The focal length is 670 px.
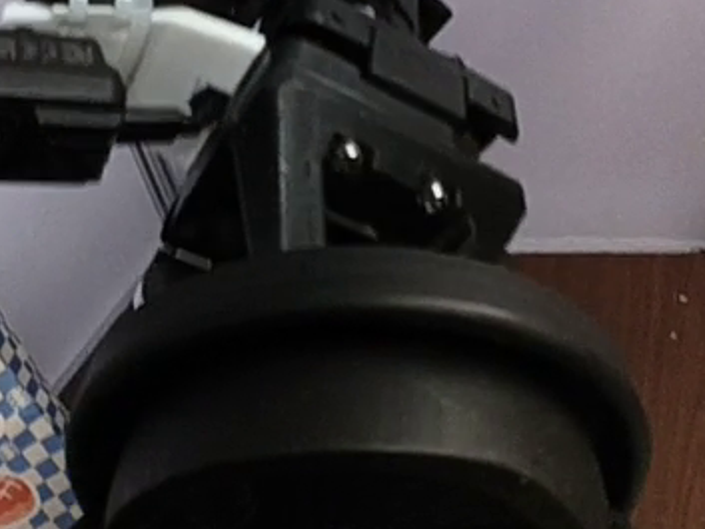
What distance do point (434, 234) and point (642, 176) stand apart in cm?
58.8

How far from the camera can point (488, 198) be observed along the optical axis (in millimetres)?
144

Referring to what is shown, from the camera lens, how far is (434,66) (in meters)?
0.15

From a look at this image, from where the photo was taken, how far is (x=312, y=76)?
12.9cm

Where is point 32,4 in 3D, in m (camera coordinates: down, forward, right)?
(-0.059, 0.136, -0.075)

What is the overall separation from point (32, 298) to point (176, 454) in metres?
0.69

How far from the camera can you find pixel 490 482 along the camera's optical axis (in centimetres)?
6.7

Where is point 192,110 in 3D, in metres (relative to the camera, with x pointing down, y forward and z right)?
(-0.038, 0.162, -0.040)

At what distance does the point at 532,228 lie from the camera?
0.74 metres

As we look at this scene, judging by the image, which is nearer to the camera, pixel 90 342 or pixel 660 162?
pixel 660 162

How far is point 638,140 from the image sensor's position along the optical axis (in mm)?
628

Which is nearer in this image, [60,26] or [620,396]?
[620,396]

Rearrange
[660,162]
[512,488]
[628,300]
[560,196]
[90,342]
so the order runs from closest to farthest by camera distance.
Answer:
[512,488]
[628,300]
[660,162]
[560,196]
[90,342]

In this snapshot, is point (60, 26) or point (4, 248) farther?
point (4, 248)

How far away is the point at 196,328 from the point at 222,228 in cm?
10.2

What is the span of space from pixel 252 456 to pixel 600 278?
599 millimetres

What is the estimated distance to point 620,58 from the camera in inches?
22.94

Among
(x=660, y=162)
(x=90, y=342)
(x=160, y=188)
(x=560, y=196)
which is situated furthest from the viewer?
(x=160, y=188)

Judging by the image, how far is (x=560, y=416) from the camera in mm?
75

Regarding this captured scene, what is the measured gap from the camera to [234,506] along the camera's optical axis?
0.240 ft

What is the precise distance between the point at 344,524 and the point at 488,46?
61.1 cm

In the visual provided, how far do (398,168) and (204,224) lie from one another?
0.205 ft

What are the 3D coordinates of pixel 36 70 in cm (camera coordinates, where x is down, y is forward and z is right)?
(-4.0, 12.9, -6.8)
